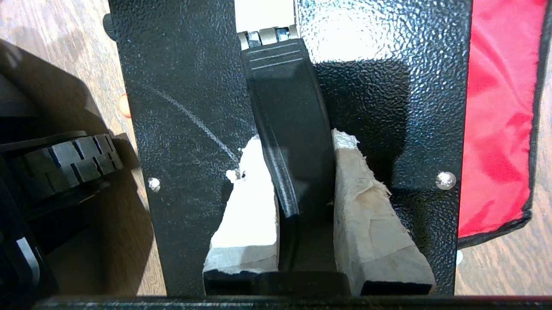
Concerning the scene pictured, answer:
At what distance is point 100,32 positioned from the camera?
0.415 m

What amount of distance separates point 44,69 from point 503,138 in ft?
2.041

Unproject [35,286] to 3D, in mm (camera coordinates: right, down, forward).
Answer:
(-220, 118, 250)

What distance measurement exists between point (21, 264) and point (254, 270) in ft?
0.969

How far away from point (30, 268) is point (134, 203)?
171mm

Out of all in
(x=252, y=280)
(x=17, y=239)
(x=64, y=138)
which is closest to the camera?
(x=252, y=280)

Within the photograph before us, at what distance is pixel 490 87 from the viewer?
0.282m

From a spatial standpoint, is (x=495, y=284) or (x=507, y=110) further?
(x=495, y=284)

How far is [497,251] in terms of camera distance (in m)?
0.360

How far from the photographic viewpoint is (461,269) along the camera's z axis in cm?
37.4

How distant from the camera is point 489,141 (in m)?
0.290

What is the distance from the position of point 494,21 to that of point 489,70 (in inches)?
1.87

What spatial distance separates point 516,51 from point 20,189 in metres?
0.510

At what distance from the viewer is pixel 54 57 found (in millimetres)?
424

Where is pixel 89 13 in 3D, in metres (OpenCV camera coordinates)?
(-0.284, -0.217, 0.416)

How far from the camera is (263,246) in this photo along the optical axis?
7.4cm

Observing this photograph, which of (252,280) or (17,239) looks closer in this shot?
(252,280)

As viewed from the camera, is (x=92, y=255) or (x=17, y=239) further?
(x=92, y=255)

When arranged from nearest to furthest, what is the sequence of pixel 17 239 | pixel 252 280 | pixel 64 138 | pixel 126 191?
pixel 252 280
pixel 17 239
pixel 64 138
pixel 126 191

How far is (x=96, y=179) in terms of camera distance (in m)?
0.353

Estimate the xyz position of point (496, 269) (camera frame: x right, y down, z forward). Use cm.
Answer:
(28.9, 14.9, 36.5)

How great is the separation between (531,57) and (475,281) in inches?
11.31

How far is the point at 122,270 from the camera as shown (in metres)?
0.430
